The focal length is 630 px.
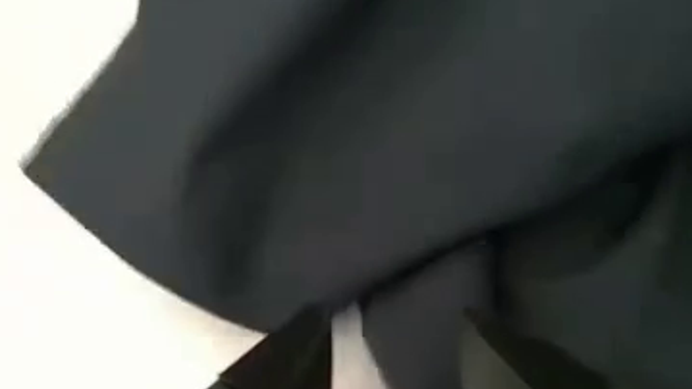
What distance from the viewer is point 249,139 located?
0.544 feet

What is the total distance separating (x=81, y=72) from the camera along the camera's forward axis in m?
0.247

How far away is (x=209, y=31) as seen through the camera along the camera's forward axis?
0.551ft

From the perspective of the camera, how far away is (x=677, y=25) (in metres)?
0.154

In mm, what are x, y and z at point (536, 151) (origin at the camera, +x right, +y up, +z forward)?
(46, 10, 154)

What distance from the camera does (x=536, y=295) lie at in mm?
160

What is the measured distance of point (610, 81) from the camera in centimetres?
15.3

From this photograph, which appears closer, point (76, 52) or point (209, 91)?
point (209, 91)

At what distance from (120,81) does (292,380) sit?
5.01 inches

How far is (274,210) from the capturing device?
17.0 centimetres

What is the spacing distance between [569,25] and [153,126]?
110mm

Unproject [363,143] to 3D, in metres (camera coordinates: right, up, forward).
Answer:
(0.004, 0.013, 0.166)

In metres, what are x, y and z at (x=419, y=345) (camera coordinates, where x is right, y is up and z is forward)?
(0.019, -0.040, 0.162)

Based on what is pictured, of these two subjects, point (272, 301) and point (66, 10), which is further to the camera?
point (66, 10)

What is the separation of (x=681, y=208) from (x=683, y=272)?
0.054ft

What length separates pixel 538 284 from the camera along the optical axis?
16.1 centimetres

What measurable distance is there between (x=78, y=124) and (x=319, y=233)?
0.075 m

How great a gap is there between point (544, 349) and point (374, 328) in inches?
3.47

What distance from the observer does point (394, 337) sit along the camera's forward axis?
16.5 cm

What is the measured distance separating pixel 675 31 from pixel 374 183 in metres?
0.081
